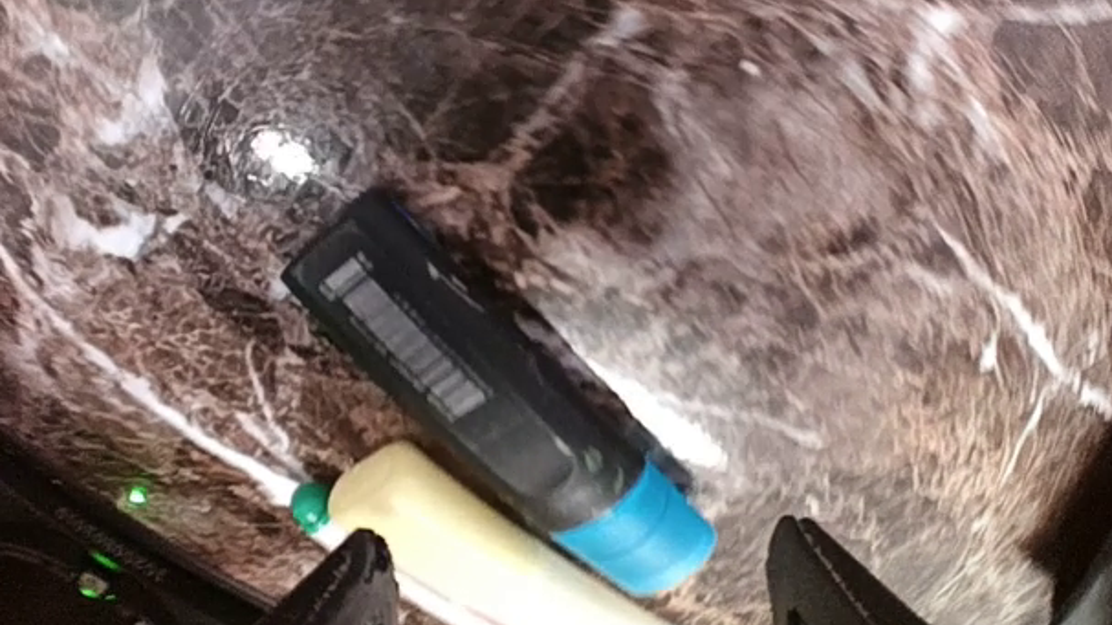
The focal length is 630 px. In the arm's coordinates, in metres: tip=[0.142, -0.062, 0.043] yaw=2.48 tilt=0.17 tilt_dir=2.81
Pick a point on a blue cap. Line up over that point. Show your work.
Blue cap: at (653, 539)
Going straight down, the gripper lands at: (569, 486)
Offset right in the image ≈ 0.017 m
Offset up in the image ≈ -0.018 m
Image right, in the arm's axes = (cos(yaw), sin(yaw)) = (cos(2.48), sin(2.48)) = (-0.789, 0.614)
Image up, in the arm's axes = (-sin(yaw), cos(yaw)) = (-0.614, -0.789)
Move = offset right × image right + offset up × image up = 0.017 × (-0.789, 0.614) + (-0.018) × (-0.614, -0.789) = (-0.002, 0.025) m
New position = tip + move = (0.142, -0.062) + (-0.002, 0.025) = (0.140, -0.037) m
Distance to move = √((-0.002)² + 0.025²) = 0.025 m
Lined up already (within 0.02 m)? 0.025 ≥ 0.02, so no
